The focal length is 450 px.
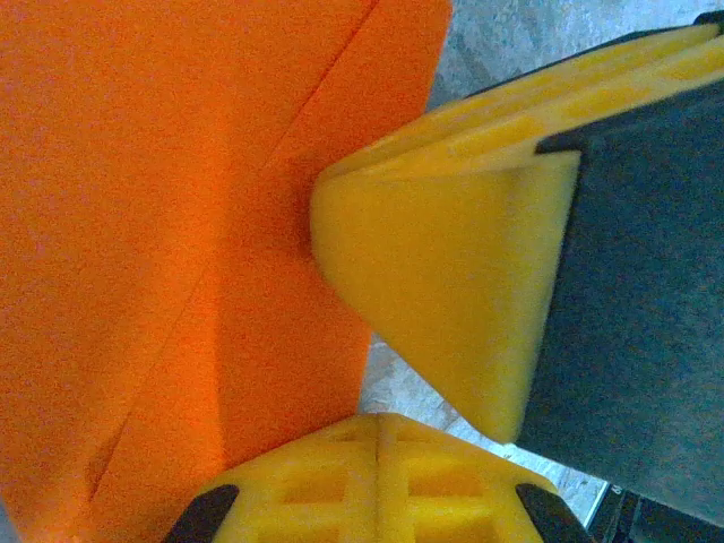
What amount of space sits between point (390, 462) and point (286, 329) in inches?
1.05

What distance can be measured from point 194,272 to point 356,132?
3.6 centimetres

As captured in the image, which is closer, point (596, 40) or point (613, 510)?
point (596, 40)

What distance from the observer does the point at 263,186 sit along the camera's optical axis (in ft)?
0.214

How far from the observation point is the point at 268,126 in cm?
6.4

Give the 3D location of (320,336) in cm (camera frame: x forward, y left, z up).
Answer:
(7.9, 0.8, -1.1)

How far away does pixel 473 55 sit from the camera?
0.097 m

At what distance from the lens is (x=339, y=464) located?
0.228ft

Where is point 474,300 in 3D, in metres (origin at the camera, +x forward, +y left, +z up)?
(0.048, -0.012, -0.003)

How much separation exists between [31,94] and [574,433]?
0.069 meters

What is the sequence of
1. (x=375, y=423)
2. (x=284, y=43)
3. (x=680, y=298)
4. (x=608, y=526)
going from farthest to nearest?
(x=608, y=526) > (x=375, y=423) > (x=284, y=43) > (x=680, y=298)

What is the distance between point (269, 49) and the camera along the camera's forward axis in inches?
2.43

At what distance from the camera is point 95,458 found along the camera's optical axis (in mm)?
56

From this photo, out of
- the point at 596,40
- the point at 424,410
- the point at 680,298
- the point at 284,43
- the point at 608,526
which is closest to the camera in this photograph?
the point at 680,298

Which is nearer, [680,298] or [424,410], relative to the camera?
[680,298]

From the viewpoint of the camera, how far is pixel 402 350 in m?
0.060

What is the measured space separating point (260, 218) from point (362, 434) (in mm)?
42

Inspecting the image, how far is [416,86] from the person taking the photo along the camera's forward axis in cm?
8.4

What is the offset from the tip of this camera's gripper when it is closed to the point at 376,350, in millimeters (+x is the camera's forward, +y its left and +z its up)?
(0, 0, 19)

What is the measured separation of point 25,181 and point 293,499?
5.5 centimetres

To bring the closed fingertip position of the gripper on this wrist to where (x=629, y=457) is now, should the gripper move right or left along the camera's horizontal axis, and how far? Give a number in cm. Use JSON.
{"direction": "right", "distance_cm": 2.9}

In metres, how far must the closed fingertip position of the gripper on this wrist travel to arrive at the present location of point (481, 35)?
0.091

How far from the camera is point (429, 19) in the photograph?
0.082 m

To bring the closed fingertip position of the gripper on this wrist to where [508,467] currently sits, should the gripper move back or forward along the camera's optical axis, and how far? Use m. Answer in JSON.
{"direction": "back", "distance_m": 0.026}

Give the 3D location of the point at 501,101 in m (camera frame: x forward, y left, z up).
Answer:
(0.066, -0.020, 0.025)

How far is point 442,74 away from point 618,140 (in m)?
0.062

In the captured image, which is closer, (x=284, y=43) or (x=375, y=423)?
(x=284, y=43)
